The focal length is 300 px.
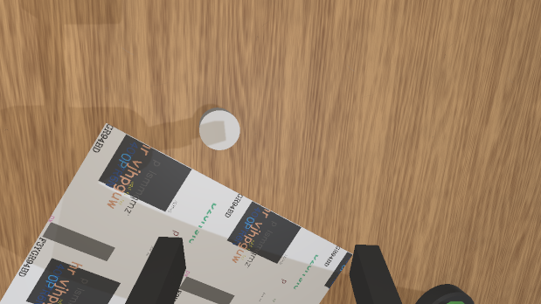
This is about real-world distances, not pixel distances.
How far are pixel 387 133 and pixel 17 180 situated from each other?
354mm

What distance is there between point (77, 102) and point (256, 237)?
0.687 ft

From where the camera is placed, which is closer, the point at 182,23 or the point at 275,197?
the point at 182,23

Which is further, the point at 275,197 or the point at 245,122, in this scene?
the point at 275,197

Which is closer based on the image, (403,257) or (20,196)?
(20,196)

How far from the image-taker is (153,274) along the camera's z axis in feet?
0.310

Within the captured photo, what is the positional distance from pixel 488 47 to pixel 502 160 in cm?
14.2

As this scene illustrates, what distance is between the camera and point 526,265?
17.17 inches

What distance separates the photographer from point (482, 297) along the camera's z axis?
430mm

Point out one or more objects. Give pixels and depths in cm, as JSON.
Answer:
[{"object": "cylinder", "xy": [218, 128], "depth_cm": 26.3}]

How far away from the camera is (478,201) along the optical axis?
15.22 inches

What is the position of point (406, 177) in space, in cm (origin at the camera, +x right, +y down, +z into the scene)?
(15.9, 3.0, 35.2)

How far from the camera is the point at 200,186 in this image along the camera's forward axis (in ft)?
0.978

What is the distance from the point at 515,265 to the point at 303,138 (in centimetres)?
38.0

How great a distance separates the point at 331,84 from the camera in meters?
0.305

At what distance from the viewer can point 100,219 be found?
283mm

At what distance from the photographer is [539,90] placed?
0.368m

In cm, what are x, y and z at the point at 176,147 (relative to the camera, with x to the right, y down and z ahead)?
(-8.7, -0.4, 28.5)
